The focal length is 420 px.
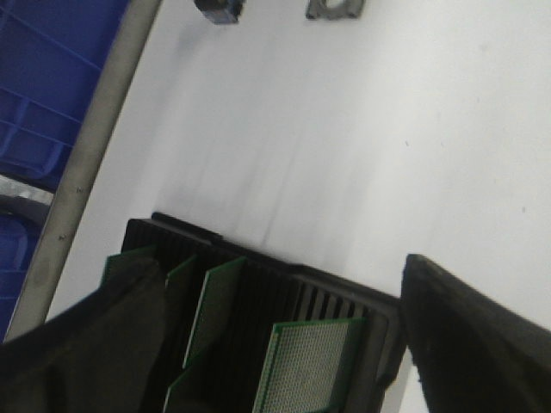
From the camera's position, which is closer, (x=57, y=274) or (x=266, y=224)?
(x=266, y=224)

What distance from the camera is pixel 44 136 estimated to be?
1.415 ft

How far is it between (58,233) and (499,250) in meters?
0.424

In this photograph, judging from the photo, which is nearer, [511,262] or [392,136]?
[511,262]

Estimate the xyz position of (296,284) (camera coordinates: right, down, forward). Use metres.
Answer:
(0.015, 0.069, 0.306)

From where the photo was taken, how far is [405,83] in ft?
1.100

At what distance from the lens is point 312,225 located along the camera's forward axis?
34.6 cm

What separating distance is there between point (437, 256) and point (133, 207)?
30.3 centimetres

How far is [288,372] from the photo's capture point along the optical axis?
239mm

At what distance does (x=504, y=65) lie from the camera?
0.303 m

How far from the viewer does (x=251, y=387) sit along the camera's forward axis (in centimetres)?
30.8

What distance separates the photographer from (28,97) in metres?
0.408

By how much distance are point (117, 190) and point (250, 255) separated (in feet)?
0.668

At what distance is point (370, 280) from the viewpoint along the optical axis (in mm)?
315

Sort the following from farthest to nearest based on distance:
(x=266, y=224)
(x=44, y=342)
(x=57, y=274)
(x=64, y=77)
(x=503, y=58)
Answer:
1. (x=57, y=274)
2. (x=64, y=77)
3. (x=266, y=224)
4. (x=503, y=58)
5. (x=44, y=342)

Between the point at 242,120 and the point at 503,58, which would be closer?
the point at 503,58

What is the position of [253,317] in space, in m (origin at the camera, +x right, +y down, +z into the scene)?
(-0.017, 0.095, 0.316)

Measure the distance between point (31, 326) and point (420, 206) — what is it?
417 mm

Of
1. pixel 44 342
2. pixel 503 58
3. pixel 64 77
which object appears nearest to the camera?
pixel 44 342

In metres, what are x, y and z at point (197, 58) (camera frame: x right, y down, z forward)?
(-0.083, -0.138, 0.452)

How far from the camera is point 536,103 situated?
0.944 feet

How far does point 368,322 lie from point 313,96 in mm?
195

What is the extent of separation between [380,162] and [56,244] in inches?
13.97
